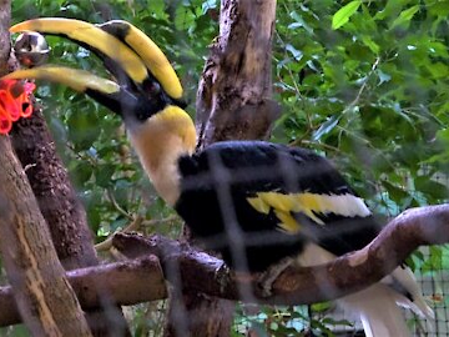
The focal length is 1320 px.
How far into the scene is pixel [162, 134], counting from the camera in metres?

2.33

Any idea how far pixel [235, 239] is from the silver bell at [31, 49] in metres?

0.49

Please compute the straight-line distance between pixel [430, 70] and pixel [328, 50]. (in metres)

0.24

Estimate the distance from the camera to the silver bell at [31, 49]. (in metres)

2.30

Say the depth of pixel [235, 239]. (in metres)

2.33

